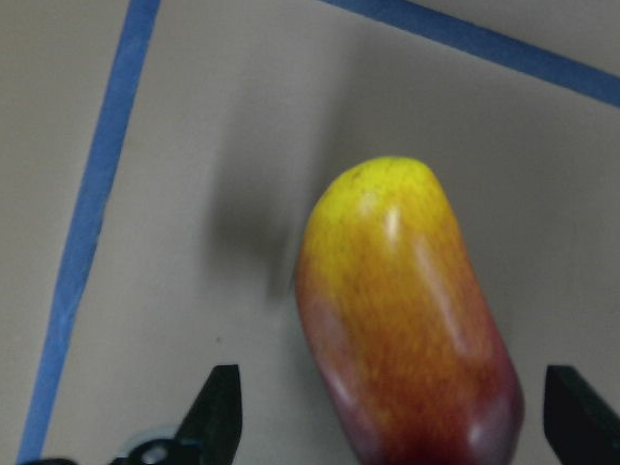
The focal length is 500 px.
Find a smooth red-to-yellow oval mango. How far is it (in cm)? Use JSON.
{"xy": [407, 334], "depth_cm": 15.0}
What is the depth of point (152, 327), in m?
0.210
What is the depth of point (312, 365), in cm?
21.3
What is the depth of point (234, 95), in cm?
19.0
